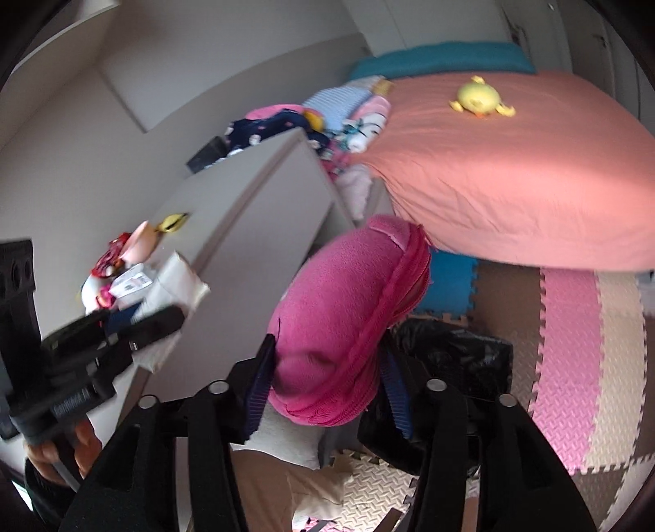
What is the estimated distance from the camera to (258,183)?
0.326 m

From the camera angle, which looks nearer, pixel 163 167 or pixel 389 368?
pixel 389 368

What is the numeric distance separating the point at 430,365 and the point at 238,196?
648mm

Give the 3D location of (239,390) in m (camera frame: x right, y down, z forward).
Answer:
(-0.030, 0.039, 0.074)

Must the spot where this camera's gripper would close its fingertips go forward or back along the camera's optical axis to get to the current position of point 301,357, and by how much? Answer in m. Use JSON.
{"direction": "back", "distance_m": 0.037}

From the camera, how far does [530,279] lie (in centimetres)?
69.8

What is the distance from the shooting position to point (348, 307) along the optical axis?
0.314 feet

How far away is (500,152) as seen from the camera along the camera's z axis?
1.714 ft

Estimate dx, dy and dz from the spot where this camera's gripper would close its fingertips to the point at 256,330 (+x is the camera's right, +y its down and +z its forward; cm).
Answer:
(-10.4, 4.2, 21.7)

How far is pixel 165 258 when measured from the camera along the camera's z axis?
30.8 centimetres

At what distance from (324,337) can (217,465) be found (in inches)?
2.38

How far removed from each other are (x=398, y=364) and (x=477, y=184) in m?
0.707

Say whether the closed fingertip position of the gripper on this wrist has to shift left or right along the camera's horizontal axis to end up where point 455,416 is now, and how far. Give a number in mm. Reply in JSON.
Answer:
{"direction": "right", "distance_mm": 36}

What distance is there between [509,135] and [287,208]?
74.2 cm

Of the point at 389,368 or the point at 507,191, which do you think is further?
the point at 507,191

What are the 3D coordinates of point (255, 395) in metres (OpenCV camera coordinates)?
(-0.025, 0.041, 0.078)

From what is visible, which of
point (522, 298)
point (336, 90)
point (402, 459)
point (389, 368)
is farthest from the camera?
point (336, 90)

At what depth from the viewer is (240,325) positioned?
0.321 metres

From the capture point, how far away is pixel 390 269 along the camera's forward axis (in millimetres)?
101

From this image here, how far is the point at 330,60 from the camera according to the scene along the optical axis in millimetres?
1202

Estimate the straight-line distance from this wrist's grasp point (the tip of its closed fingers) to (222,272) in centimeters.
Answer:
21.1

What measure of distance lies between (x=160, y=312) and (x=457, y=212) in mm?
787

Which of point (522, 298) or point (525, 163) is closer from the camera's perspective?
point (525, 163)

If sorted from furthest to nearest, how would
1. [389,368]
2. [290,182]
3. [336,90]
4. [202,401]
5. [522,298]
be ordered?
1. [336,90]
2. [522,298]
3. [290,182]
4. [389,368]
5. [202,401]

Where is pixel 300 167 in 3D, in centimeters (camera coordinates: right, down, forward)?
(-4.7, -18.5, 39.7)

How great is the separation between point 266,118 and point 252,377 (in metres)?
0.760

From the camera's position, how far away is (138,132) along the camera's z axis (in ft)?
1.579
